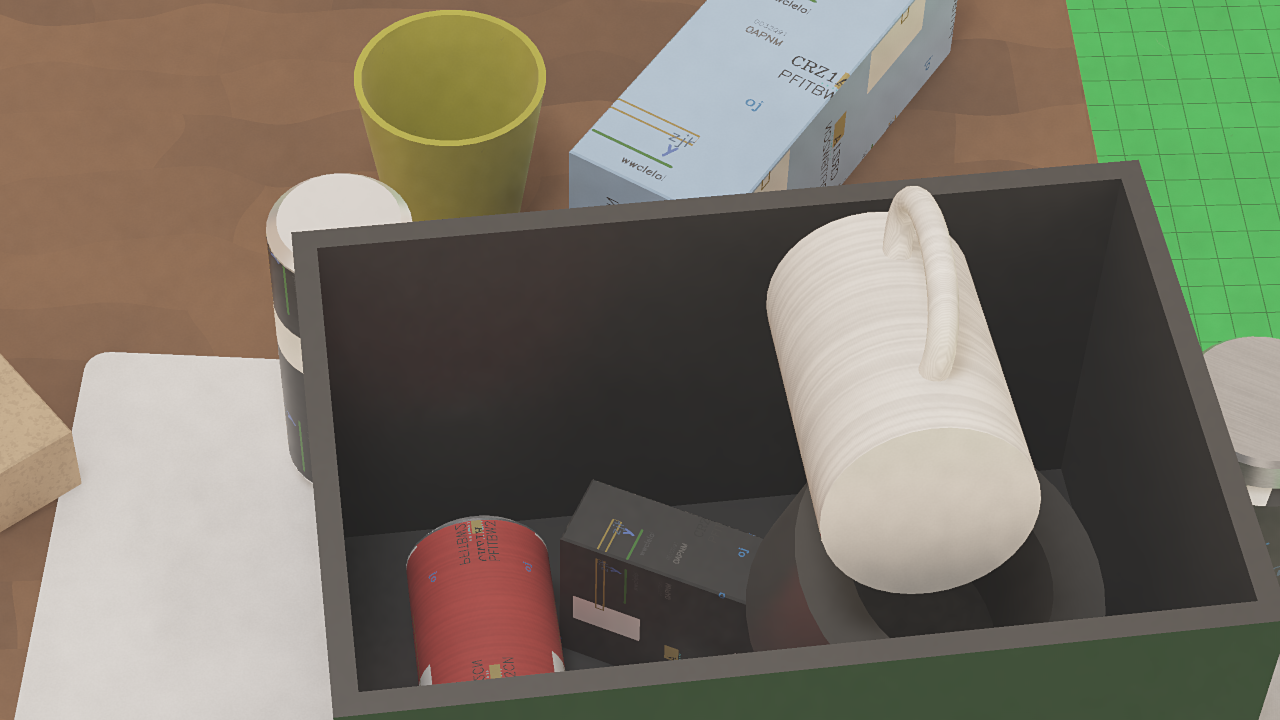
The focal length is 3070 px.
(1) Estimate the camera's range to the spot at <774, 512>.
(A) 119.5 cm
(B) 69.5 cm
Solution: A
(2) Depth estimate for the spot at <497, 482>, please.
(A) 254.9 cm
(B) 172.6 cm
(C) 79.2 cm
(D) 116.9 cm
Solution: D
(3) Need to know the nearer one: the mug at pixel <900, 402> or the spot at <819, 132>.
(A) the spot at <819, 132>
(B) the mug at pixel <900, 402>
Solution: B
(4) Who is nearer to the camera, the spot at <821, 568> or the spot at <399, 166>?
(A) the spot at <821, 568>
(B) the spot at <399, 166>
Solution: A
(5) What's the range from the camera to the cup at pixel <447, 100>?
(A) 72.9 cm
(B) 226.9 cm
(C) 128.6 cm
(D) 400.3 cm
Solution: C
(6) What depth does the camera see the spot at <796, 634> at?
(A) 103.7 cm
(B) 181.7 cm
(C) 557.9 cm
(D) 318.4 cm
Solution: A
